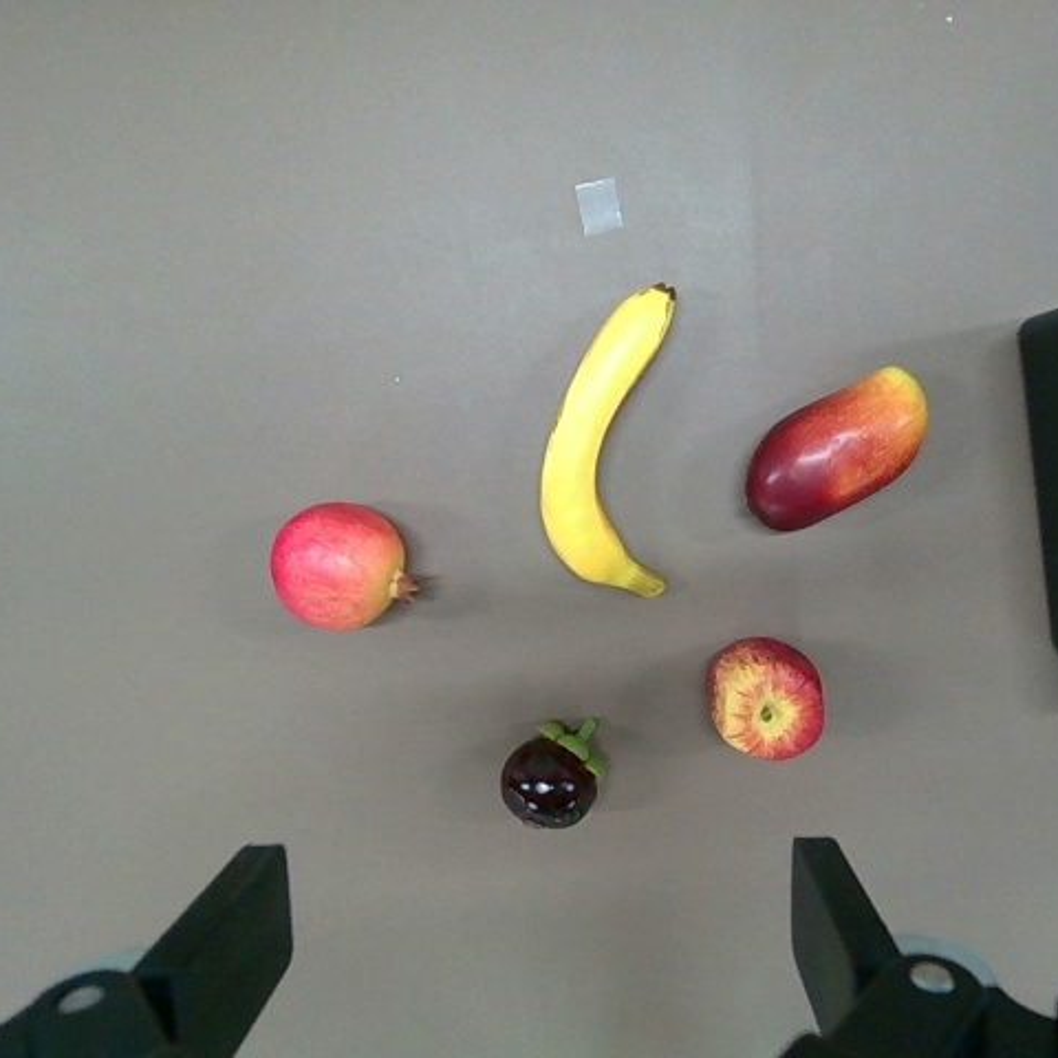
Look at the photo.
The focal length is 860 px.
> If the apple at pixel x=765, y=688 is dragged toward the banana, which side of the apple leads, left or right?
left
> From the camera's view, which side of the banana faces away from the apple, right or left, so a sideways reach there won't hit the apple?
left
